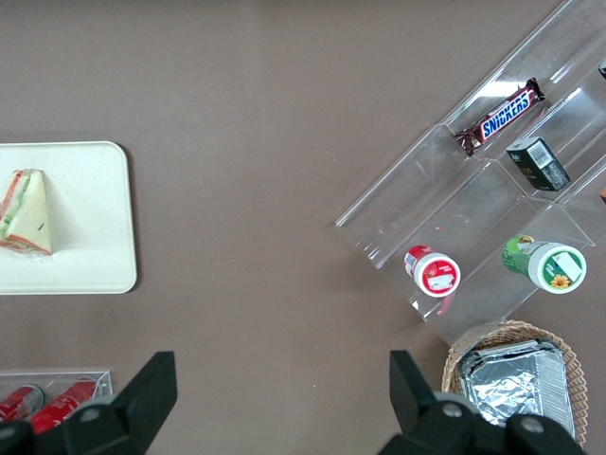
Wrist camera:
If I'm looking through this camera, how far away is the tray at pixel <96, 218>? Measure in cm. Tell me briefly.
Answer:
Around 62.1 cm.
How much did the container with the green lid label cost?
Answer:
Can't tell from the photo
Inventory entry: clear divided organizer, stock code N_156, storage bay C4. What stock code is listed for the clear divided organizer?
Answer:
The listed stock code is N_156.
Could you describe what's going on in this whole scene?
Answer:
A grey-brown surface is seen from above, with a sandwich on a white tray at the left and a clear divided organizer holding a wrapped bar, a small dark box and two white-lidded containers at the right. A woven basket with a silver foil package sits at the lower right, and red cylindrical items lie in a clear bin at the lower left. Black gripper fingers reach in from the bottom edge.
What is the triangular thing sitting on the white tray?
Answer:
A sandwich wedge
